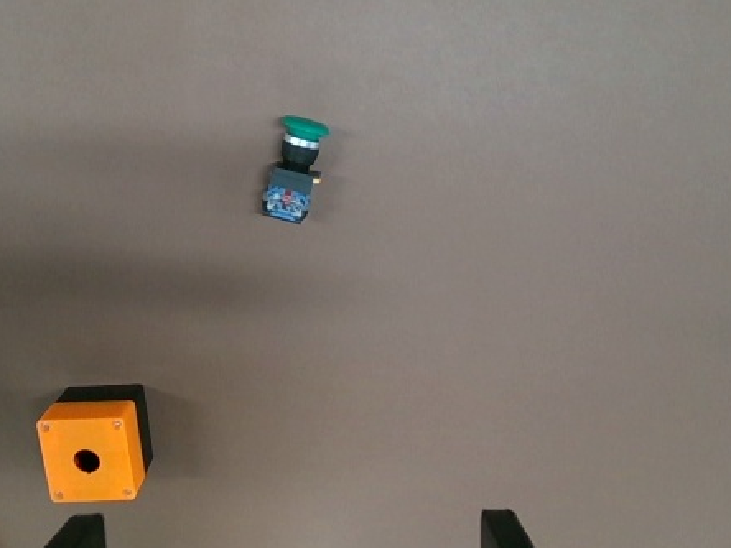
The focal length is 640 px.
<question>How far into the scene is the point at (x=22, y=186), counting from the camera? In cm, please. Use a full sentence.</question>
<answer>The point at (x=22, y=186) lies at roughly 51.0 centimetres from the camera.</answer>
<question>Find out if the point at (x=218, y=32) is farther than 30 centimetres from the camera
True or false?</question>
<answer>true</answer>
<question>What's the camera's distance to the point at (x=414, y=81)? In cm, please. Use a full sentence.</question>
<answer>The distance from the camera to the point at (x=414, y=81) is 50.6 centimetres.</answer>
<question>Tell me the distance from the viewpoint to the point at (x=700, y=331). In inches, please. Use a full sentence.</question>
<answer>From where the picture was taken, the point at (x=700, y=331) is about 22.8 inches away.</answer>
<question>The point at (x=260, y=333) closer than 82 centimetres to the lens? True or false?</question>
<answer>true</answer>
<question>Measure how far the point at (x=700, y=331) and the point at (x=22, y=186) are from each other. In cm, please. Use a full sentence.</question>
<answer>The distance of the point at (x=700, y=331) from the point at (x=22, y=186) is about 59.9 centimetres.</answer>
